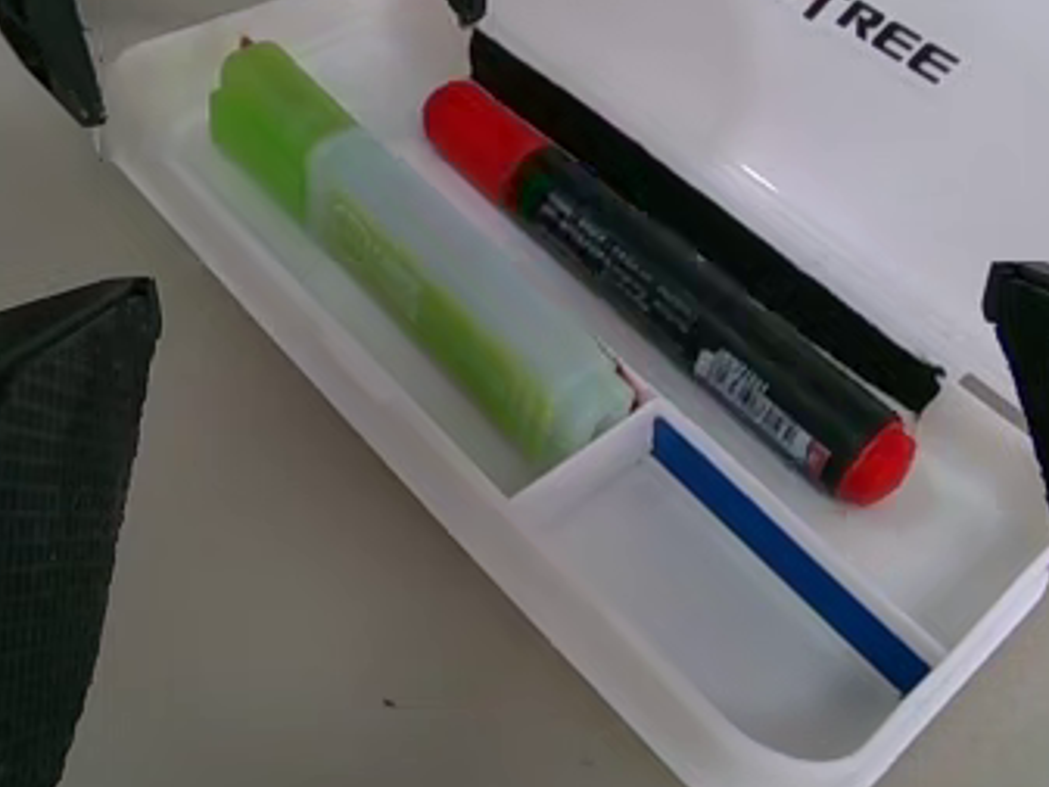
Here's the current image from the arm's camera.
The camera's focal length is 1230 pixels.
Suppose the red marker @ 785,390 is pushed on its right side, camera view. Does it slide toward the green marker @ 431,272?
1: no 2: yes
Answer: 2
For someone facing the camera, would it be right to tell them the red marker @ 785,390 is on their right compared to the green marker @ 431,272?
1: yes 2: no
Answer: 2
